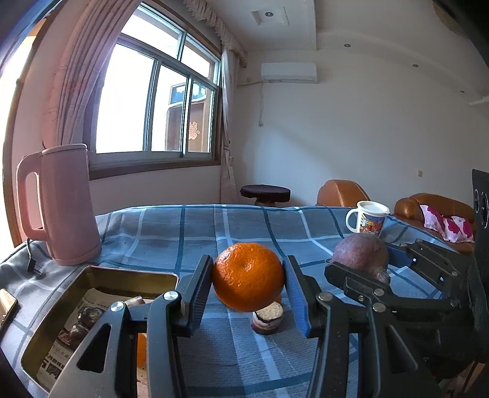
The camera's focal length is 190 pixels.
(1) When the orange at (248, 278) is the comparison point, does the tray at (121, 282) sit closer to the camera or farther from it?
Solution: Farther.
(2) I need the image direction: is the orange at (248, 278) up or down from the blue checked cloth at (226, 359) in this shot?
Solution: Up.
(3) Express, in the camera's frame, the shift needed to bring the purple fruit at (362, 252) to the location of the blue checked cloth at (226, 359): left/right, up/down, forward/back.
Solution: Left 102 mm; down 118 mm; forward 30 mm.
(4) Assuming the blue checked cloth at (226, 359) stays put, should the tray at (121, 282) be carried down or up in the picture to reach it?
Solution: Down.
